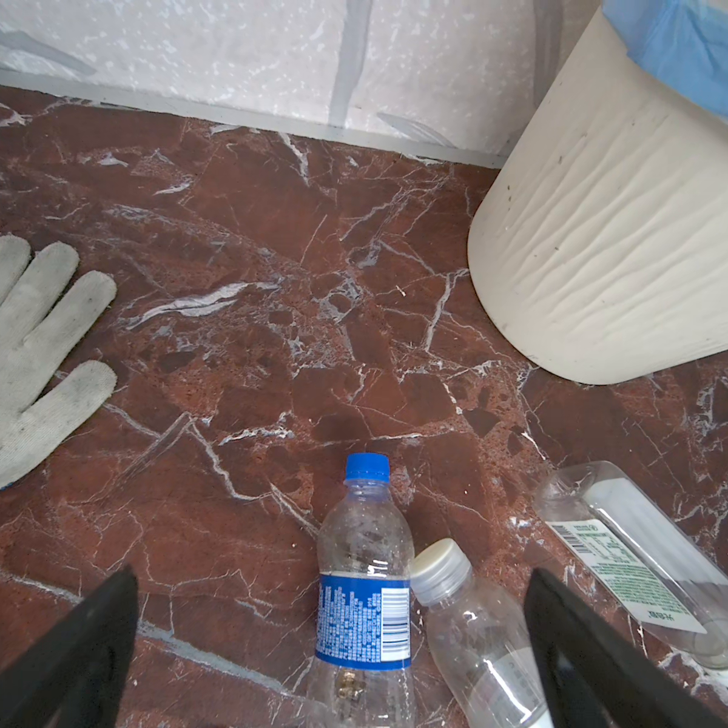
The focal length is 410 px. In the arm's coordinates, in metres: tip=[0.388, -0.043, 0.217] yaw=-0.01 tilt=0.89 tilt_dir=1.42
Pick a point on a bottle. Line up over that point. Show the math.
Bottle: at (687, 602)
Where the gripper would land: (275, 568)
Error right in the picture ≈ 0.259 m
Error up in the picture ≈ -0.019 m
Picture right, in the arm's axes = (cos(yaw), sin(yaw)) = (cos(-0.01), sin(-0.01)) = (1.000, -0.010)
Picture up, in the arm's axes = (-sin(yaw), cos(yaw)) = (0.010, 1.000)
Move = error right × picture right + error up × picture up = 0.259 × (1.000, -0.010) + (-0.019) × (0.010, 1.000) = (0.259, -0.022) m
New position = tip + move = (0.388, -0.043) + (0.259, -0.022) = (0.647, -0.065) m
Distance to move = √(0.259² + (-0.022)²) = 0.260 m
Already lined up (within 0.02 m)? 0.260 ≥ 0.02, so no
